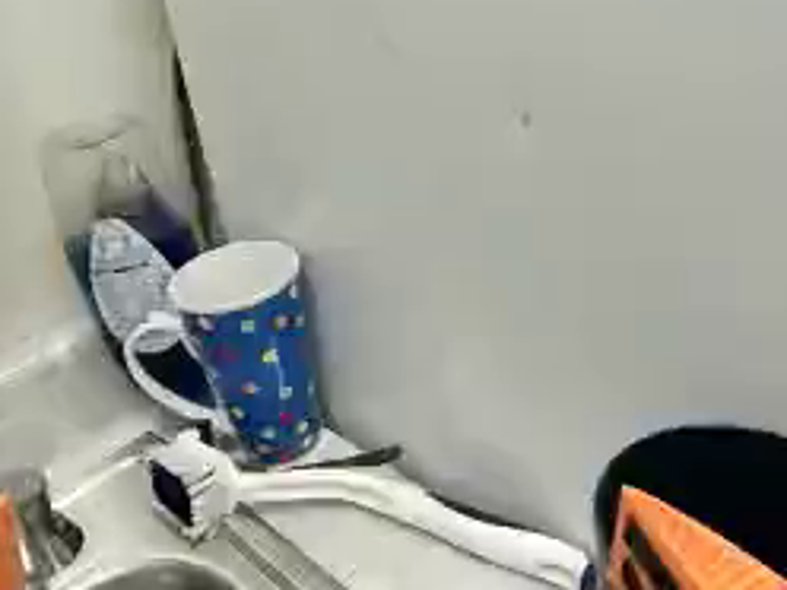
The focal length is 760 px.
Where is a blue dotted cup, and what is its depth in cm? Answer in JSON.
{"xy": [239, 296], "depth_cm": 48.1}
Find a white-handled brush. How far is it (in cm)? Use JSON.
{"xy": [198, 486], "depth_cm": 48.2}
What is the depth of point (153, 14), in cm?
53.3
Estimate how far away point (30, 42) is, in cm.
49.9
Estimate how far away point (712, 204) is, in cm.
26.9
